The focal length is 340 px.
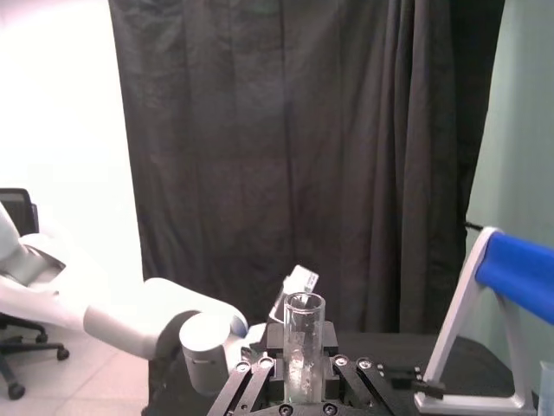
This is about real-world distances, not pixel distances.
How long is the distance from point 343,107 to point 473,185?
22.60 inches

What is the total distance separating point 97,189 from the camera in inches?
79.50

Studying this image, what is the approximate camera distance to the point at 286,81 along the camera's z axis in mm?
1187

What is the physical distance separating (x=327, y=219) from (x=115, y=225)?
1.419 m

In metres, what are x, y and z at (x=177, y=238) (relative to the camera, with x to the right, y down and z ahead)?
(-0.422, 0.103, 1.391)

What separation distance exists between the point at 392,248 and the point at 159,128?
98.8cm

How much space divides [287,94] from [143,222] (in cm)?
76.7

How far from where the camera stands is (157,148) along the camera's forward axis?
136.7 centimetres

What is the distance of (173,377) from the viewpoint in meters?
0.583

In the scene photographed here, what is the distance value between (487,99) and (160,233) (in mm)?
1250

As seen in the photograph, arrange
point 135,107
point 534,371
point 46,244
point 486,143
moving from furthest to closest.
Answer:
point 135,107 > point 486,143 > point 534,371 > point 46,244

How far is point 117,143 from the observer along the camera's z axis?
1.944m

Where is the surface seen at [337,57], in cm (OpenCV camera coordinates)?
(18.8, -51.8, 112.8)

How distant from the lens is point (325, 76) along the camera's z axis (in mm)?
1149

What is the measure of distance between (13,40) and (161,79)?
4.539 ft

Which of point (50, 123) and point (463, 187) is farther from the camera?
point (50, 123)

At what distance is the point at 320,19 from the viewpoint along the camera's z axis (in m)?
1.124

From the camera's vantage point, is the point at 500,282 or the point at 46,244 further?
the point at 46,244

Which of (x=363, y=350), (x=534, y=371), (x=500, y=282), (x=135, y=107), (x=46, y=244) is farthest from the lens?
(x=135, y=107)

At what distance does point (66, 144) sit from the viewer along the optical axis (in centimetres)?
202.3

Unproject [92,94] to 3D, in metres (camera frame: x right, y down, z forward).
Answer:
(-1.075, -0.682, 1.931)

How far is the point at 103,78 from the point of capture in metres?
1.898

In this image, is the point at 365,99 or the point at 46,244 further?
the point at 365,99
